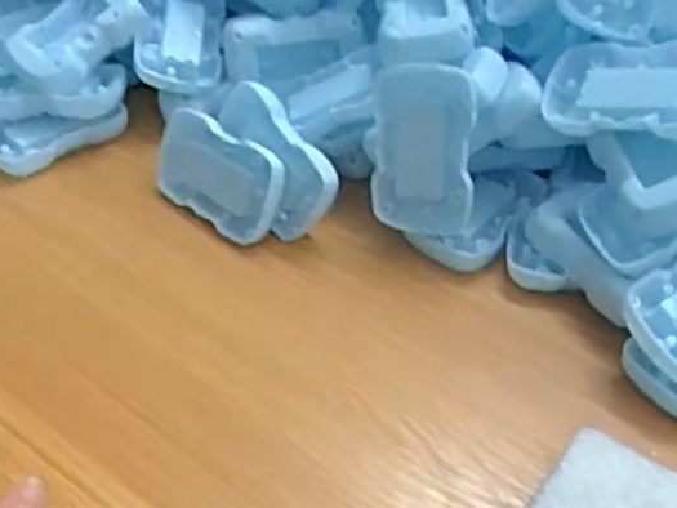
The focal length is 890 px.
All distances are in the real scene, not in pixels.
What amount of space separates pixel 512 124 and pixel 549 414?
6.07 inches

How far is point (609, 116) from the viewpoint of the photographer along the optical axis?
1.444 ft

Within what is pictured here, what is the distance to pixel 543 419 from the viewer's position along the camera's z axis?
0.411m

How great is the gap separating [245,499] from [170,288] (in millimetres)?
135

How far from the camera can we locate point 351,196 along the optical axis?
0.528m

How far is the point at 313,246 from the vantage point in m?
0.499

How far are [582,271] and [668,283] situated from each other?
0.151 feet

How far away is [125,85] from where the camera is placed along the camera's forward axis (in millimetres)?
577

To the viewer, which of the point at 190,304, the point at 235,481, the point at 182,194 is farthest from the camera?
the point at 182,194

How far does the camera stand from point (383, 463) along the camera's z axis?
38.8cm

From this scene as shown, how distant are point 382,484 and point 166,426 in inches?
3.94

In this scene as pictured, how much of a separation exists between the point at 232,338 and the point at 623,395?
0.191 m

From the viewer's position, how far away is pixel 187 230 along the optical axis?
50.5 centimetres

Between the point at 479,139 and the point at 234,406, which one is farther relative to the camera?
the point at 479,139

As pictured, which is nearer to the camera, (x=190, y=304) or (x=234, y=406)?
(x=234, y=406)

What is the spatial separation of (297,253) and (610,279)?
168 mm

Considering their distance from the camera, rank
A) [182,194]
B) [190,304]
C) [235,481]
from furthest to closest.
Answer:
1. [182,194]
2. [190,304]
3. [235,481]

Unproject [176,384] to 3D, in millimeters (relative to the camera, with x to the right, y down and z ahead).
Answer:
(-76, 61, 417)

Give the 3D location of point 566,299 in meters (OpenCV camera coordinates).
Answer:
(0.119, 0.024, 0.460)

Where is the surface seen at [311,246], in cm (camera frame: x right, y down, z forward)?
(-1.5, -0.4, 50.0)

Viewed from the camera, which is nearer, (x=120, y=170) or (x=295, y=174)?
(x=295, y=174)

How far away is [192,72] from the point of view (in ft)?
1.869

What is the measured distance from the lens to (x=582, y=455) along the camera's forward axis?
1.254 ft
